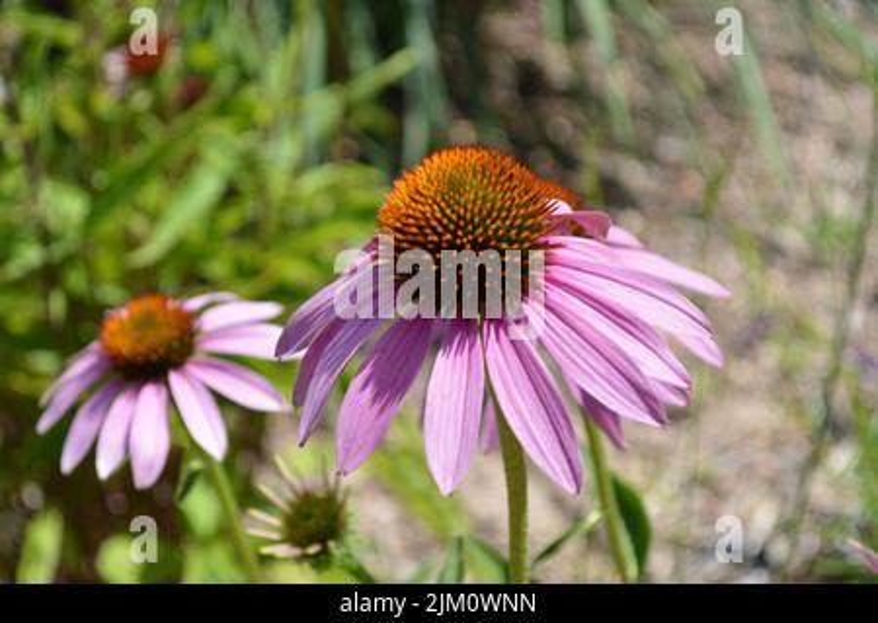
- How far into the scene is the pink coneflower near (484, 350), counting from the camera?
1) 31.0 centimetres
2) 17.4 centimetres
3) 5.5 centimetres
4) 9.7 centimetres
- 1
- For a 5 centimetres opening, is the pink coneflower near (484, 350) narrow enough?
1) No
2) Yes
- 1
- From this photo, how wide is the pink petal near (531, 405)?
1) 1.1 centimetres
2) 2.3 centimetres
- 1
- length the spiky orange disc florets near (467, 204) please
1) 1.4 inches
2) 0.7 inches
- 1
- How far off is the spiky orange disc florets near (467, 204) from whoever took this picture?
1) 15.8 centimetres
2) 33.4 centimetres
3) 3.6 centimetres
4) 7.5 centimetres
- 2
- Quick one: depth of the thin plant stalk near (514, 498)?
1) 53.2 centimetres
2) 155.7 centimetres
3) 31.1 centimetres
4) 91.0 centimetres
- 3
